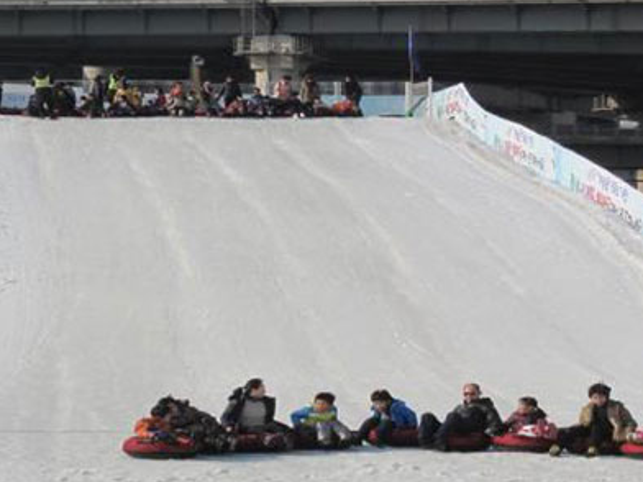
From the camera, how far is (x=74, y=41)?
6861cm

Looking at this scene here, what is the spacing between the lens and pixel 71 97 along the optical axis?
41239 mm

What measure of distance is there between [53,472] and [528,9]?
165 feet

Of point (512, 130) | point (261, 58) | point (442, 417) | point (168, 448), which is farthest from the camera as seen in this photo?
point (261, 58)

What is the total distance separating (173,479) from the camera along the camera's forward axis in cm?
1471

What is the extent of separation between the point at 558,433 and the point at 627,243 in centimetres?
1301

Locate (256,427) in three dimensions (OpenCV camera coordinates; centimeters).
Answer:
(-60, 173, 1668)

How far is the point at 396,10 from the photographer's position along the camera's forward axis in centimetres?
6465

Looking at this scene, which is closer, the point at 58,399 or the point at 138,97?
the point at 58,399

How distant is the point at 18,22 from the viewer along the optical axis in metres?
65.8

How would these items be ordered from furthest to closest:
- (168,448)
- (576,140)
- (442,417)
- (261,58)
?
1. (576,140)
2. (261,58)
3. (442,417)
4. (168,448)

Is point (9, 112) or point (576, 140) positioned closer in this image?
point (9, 112)

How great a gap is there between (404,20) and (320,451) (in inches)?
1933

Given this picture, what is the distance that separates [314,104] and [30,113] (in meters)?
6.72

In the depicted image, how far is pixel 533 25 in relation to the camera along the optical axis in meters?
63.1

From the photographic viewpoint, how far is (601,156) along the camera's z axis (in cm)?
7793

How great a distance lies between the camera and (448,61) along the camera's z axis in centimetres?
7587

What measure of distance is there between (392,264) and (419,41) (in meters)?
39.4

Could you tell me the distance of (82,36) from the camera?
66.3 m

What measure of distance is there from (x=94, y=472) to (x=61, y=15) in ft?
172

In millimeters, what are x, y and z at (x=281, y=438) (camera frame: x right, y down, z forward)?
(-372, 1829, 16589)

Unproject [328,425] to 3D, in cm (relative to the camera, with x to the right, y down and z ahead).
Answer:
(7, 173, 1687)

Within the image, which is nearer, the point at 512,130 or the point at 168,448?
the point at 168,448
